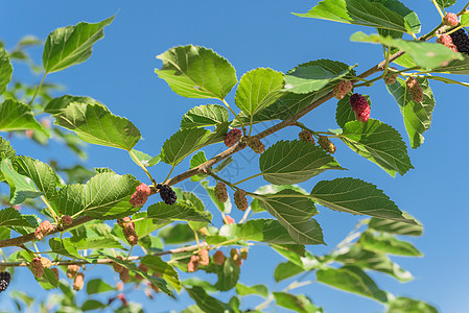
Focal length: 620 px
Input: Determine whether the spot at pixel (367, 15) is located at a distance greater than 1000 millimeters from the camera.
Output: No
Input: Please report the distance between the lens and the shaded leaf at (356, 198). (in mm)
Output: Looks like 452 millimeters.
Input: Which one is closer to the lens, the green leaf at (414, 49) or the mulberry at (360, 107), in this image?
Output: The green leaf is closer.
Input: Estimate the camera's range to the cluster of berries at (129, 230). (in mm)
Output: Its depth is about 529 millimeters.
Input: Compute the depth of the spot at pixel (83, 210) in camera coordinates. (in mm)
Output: Estimated at 463 millimeters.
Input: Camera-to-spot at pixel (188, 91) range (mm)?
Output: 438 millimeters, roughly.
